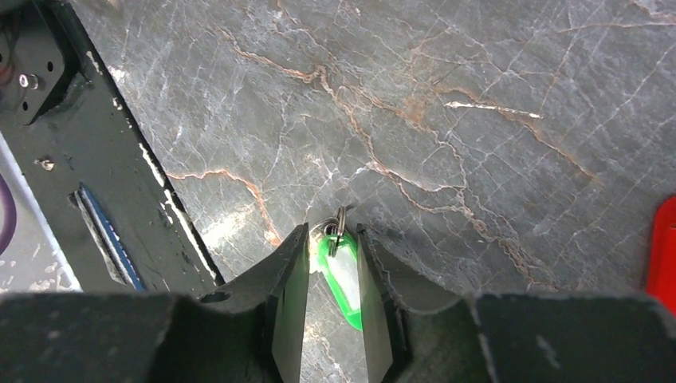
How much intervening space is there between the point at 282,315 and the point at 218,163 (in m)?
0.126

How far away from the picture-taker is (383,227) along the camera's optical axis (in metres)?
0.151

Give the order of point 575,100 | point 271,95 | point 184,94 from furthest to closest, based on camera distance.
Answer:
point 184,94 → point 271,95 → point 575,100

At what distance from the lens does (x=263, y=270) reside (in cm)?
9.5

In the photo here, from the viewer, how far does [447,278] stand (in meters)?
0.143

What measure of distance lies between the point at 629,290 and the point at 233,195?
0.561 feet

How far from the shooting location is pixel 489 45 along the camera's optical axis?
12.5 centimetres

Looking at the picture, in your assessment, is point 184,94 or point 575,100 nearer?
point 575,100

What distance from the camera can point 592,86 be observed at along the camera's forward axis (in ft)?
0.376

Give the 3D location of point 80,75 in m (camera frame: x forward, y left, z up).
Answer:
(0.217, 0.162, 0.075)

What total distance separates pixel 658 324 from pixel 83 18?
0.933 feet

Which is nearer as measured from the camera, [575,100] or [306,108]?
[575,100]

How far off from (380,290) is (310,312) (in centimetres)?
10.2

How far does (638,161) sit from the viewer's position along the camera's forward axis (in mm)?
113

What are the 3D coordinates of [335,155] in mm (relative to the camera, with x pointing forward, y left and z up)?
(156, 0, 17)

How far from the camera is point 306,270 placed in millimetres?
131

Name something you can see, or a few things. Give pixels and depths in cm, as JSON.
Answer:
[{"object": "green-headed key", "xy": [339, 275], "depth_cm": 16.2}]

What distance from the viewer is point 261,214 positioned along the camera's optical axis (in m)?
0.176
